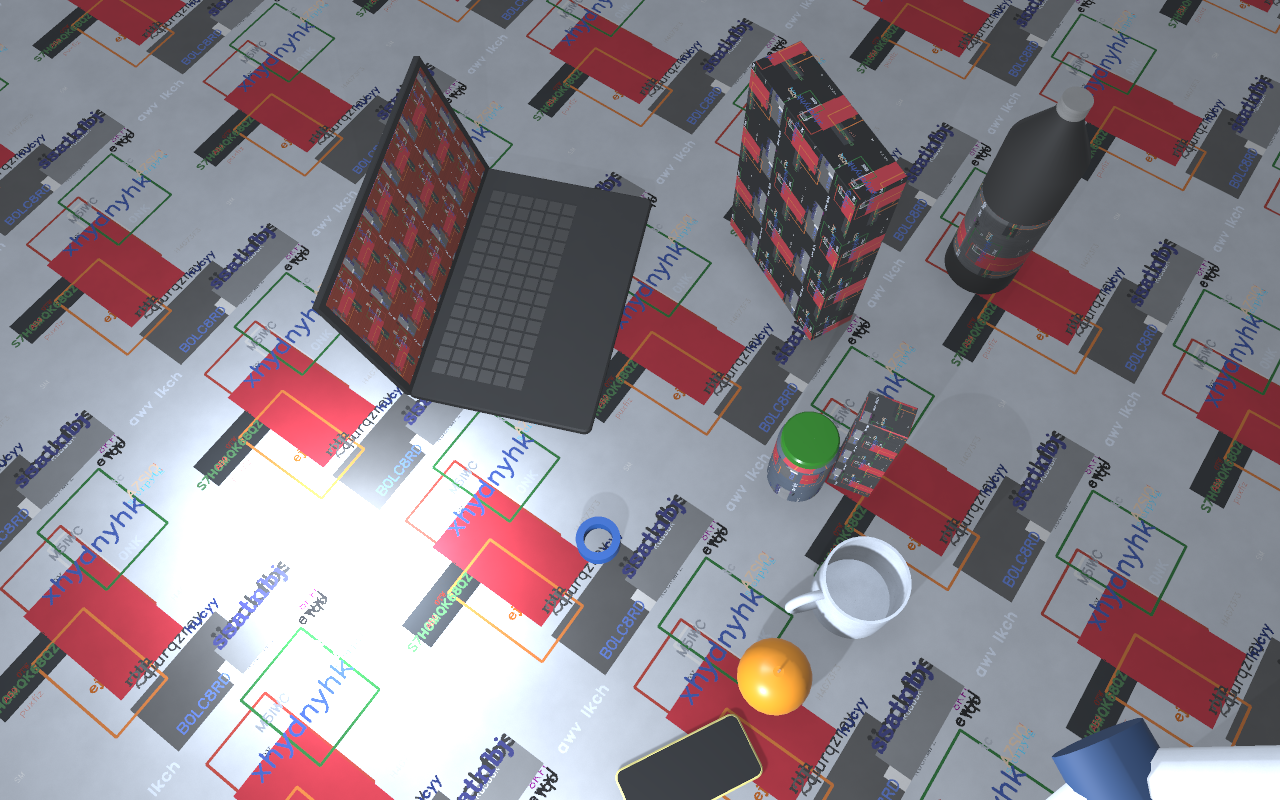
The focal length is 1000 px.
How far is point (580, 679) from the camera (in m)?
1.059
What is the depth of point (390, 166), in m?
1.093
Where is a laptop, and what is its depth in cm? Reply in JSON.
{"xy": [480, 272], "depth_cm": 123.8}
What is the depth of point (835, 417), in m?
1.172
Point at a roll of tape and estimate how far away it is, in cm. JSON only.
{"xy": [591, 526], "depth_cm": 110.8}
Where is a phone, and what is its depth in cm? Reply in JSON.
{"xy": [694, 765], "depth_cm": 101.7}
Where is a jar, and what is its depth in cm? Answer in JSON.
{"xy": [803, 456], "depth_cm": 102.1}
